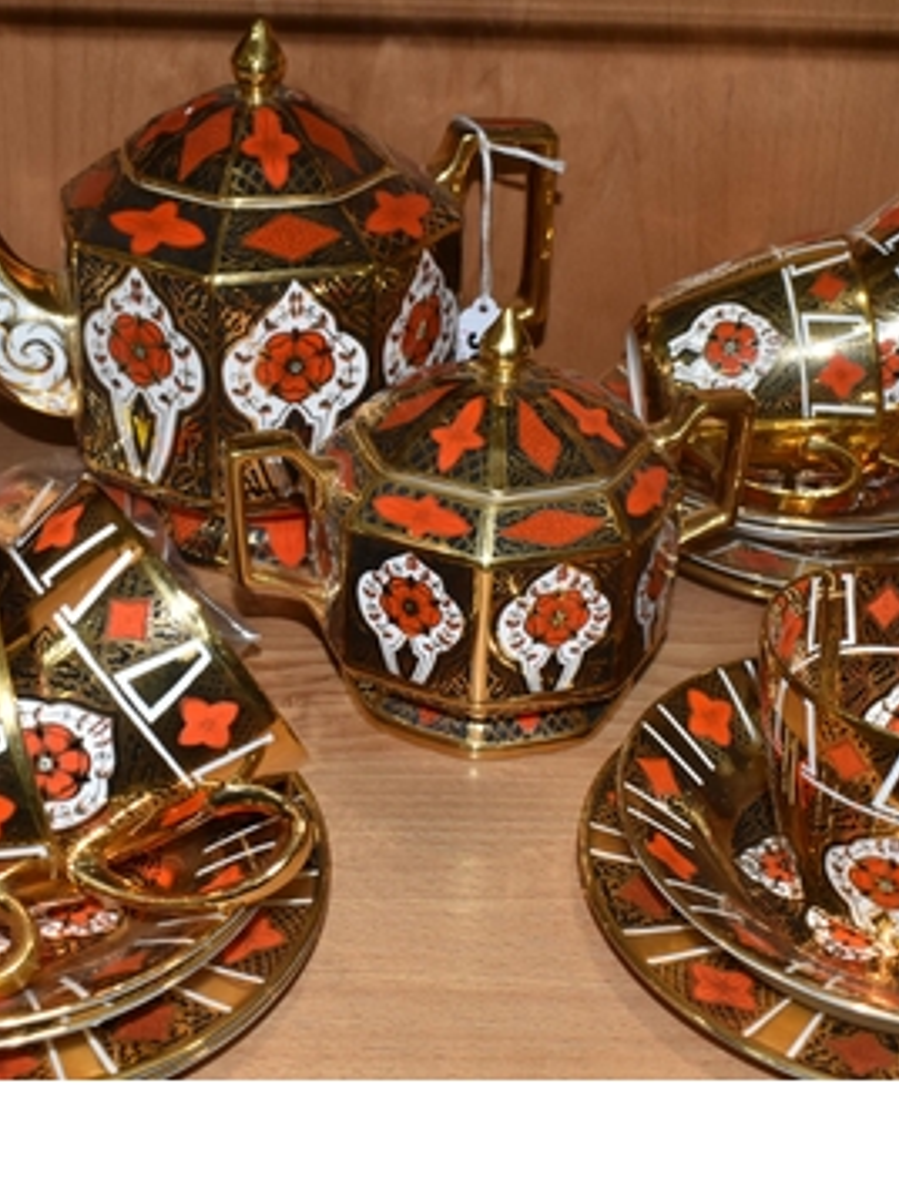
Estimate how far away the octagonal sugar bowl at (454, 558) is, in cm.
68.1
